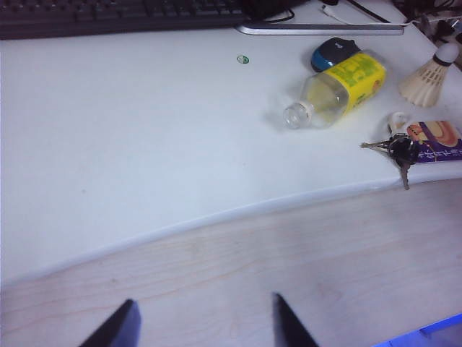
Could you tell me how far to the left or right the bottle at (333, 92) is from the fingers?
12.1 cm right.
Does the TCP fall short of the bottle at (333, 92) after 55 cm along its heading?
no
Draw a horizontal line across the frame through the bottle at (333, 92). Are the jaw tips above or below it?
Below.
